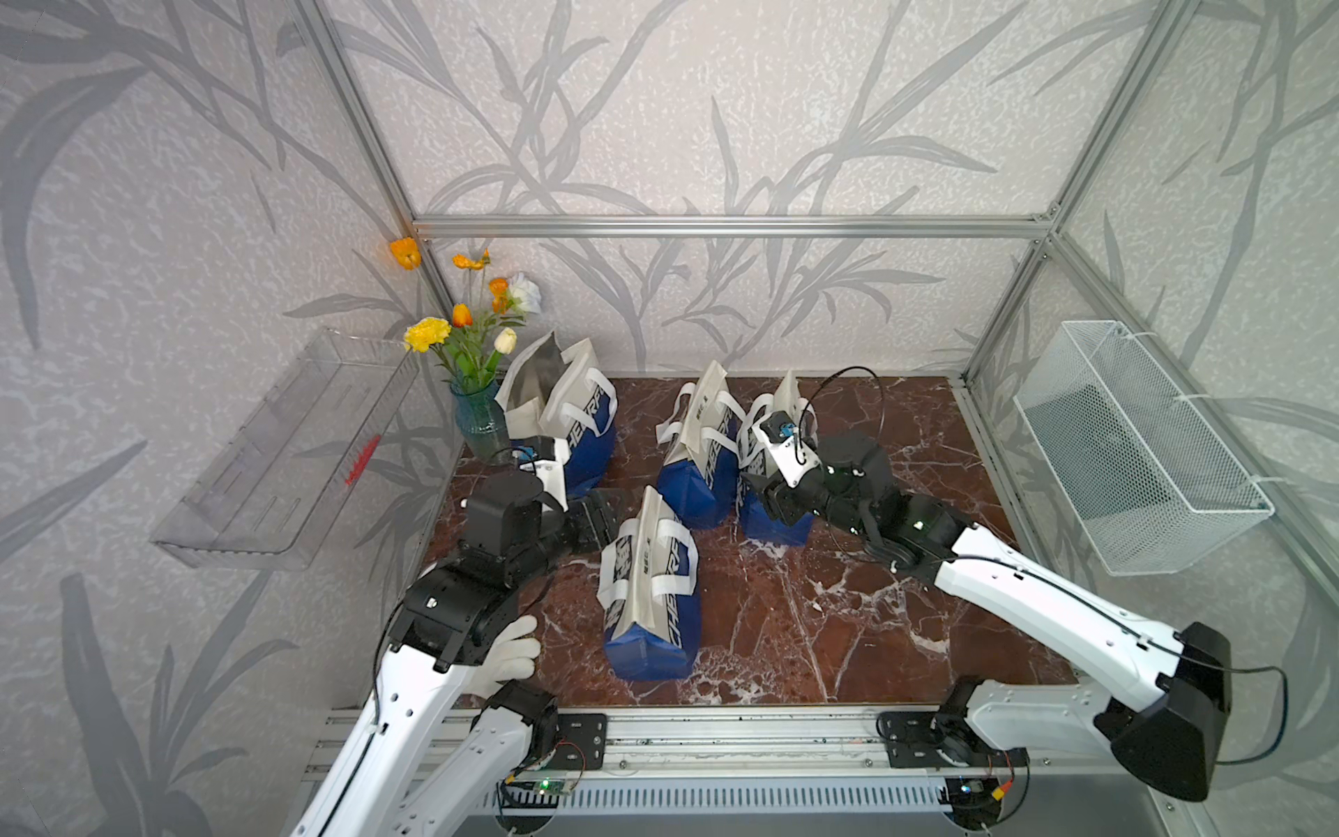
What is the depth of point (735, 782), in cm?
72.6
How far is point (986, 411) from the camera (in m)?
1.217
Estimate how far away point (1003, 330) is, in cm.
113.2
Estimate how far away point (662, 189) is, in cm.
93.2
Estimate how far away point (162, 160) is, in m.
0.540
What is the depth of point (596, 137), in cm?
86.3
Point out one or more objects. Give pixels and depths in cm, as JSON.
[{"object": "red item on shelf", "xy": [360, 462], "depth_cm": 68.4}, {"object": "blue glass vase", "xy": [480, 418], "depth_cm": 98.9}, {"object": "artificial flower bouquet", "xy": [469, 346], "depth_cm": 93.2}, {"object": "white wire basket", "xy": [1169, 503], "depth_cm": 60.9}]
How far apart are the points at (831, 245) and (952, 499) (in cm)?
56.1
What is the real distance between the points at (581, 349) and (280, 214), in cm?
44.1
